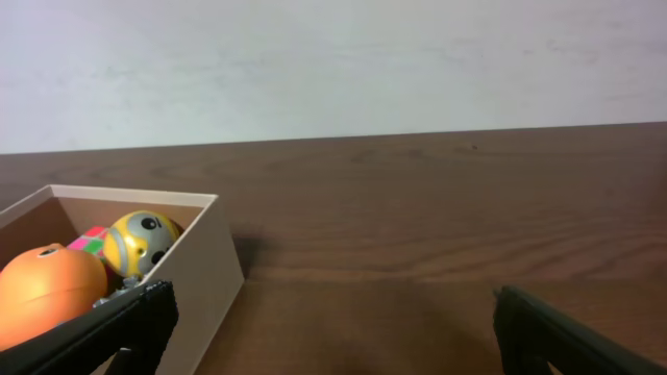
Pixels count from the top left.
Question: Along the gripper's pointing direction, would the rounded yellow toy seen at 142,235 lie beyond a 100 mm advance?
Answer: Yes.

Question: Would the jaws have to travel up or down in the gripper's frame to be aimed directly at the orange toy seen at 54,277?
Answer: Down.

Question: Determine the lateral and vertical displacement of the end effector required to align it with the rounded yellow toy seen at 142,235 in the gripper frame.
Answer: Left 153 mm, down 78 mm.

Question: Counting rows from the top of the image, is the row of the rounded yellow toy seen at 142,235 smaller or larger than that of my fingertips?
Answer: Smaller.

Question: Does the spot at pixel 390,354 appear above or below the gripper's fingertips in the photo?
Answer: Below.

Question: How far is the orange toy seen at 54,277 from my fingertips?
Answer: 235 mm.

